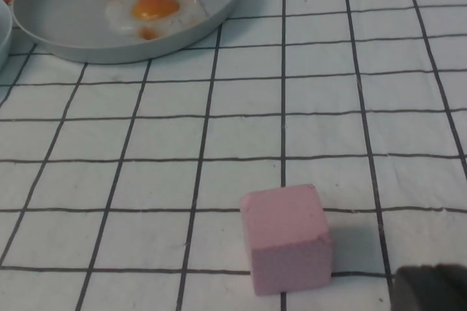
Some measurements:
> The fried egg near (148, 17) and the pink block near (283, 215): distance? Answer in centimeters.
The distance is about 25 centimeters.
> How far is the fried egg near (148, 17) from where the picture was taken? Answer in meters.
About 0.45 meters.
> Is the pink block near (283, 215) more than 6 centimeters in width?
no
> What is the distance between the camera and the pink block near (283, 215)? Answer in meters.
The pink block near (283, 215) sits about 0.26 meters away.
